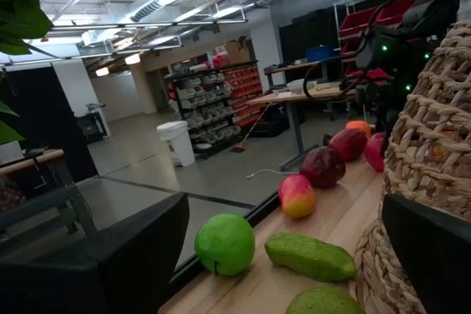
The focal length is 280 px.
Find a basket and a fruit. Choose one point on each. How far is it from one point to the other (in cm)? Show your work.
Basket: at (462, 168), depth: about 17.9 cm
Fruit: at (224, 241), depth: about 36.6 cm
Difference across the image: about 20.6 cm
Depth difference = 36.6 - 17.9 = 18.7 cm
Total distance = sqrt(difference across the image^2 + depth difference^2) = sqrt(20.6^2 + 18.7^2) = 27.8 cm
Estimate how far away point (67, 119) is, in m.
3.627
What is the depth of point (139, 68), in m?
5.701
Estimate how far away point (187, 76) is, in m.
4.078
